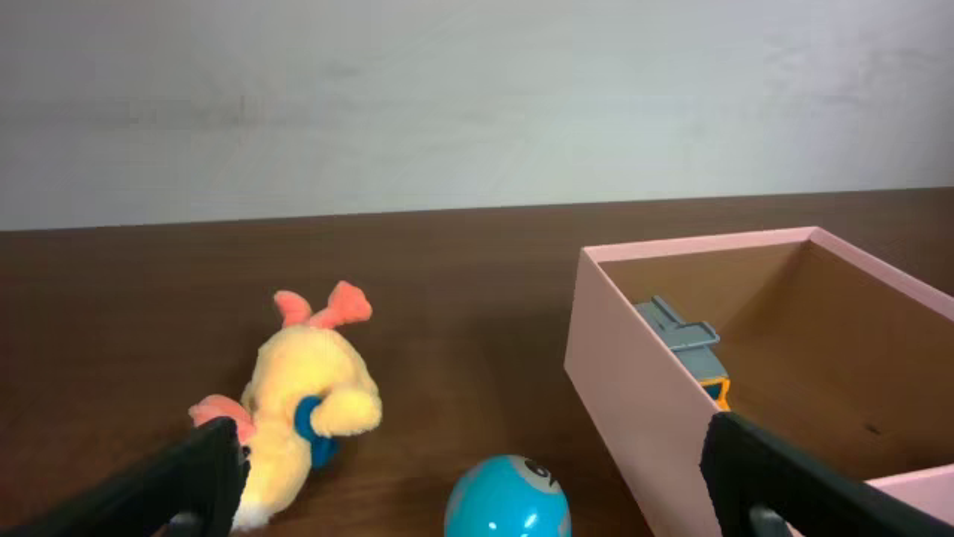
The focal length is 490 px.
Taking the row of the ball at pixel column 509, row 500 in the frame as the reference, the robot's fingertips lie above it.
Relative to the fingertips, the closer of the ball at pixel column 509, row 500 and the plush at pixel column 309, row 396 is the ball.
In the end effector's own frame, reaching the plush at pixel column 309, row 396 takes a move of 3.7 inches to the left, 4.3 inches down and 5.5 inches forward.
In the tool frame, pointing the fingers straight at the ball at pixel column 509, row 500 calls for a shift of 0.5 inches to the right and 4.3 inches down.
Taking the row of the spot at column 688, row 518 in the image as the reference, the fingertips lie above it.
